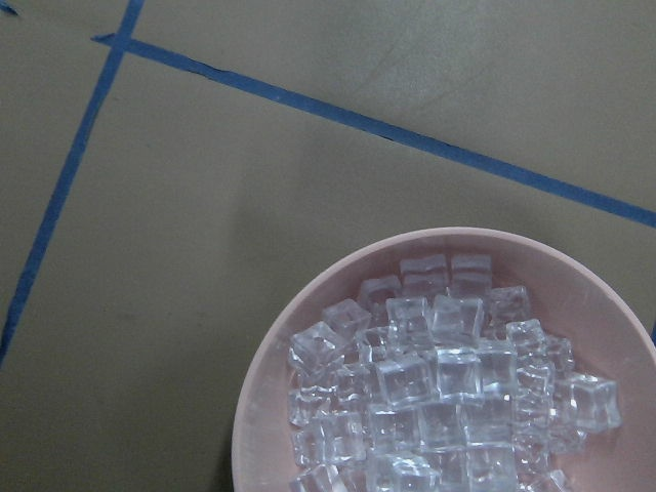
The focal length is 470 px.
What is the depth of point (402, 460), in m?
0.250
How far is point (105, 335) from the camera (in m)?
0.310
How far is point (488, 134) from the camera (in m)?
0.319
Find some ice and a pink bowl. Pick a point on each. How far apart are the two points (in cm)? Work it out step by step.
Ice: pixel (456, 317), depth ≈ 24.8 cm
Pink bowl: pixel (577, 308), depth ≈ 24.1 cm
Difference in the image plane ≈ 6.0 cm
Depth difference = 24.8 - 24.1 = 0.7 cm
Total distance = √(difference in the image plane² + depth difference²) = √(6.0² + 0.7²) = 6.0 cm
